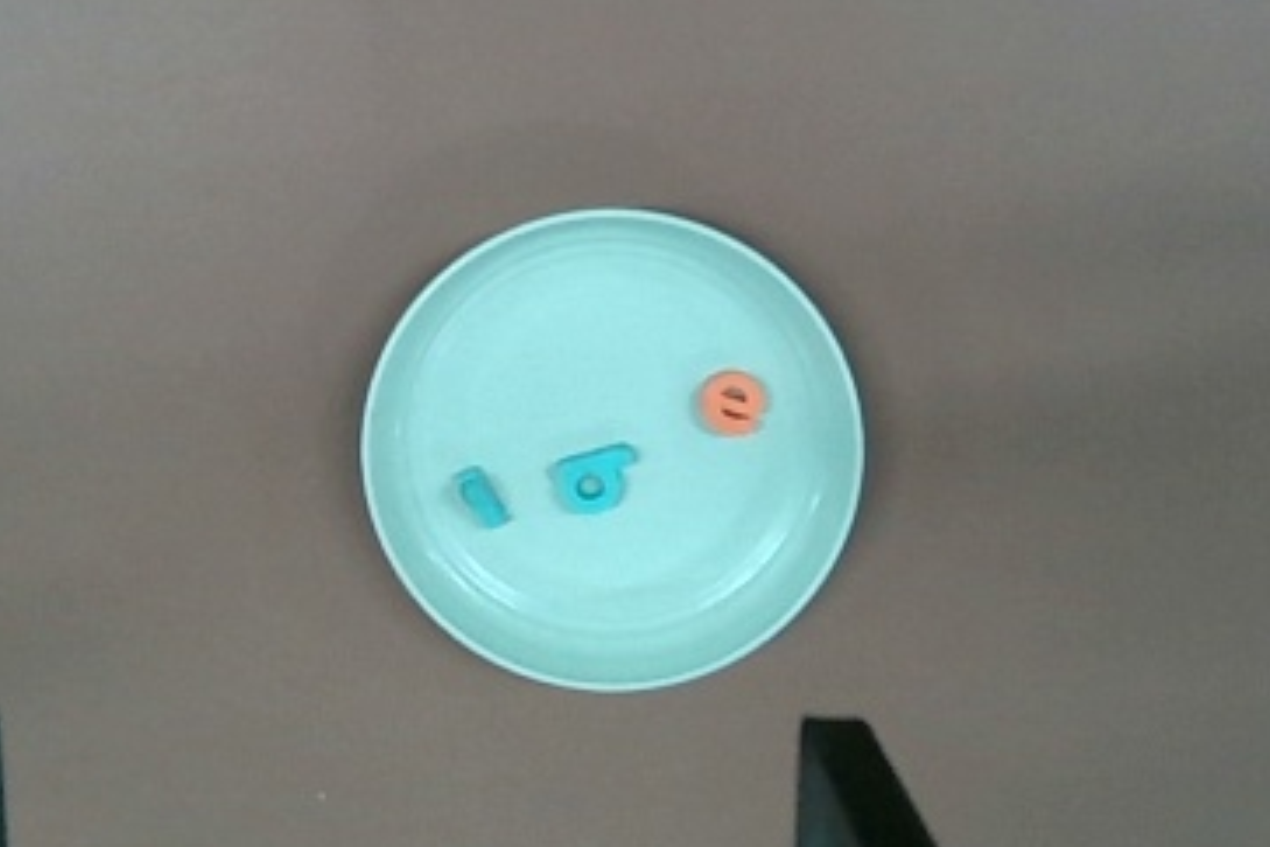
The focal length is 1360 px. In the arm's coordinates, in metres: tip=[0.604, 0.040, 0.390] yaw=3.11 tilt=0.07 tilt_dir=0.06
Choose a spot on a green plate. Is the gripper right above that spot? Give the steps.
Green plate: pixel (565, 316)
Where the gripper would land: (532, 285)
Offset right in the image ≈ 0.012 m
Offset up in the image ≈ -0.014 m
Image right, in the arm's axes = (cos(yaw), sin(yaw)) = (cos(3.11), sin(3.11)) = (-1.000, 0.032)
Image up, in the arm's axes = (-sin(yaw), cos(yaw)) = (-0.032, -1.000)
Move = offset right × image right + offset up × image up = 0.012 × (-1.000, 0.032) + (-0.014) × (-0.032, -1.000) = (-0.012, 0.014) m
Target = tip + move = (0.604, 0.040) + (-0.012, 0.014) = (0.592, 0.054) m
Distance to move = √((-0.012)² + 0.014²) = 0.018 m
Lined up (within 0.02 m)? 0.018 < 0.02, so yes
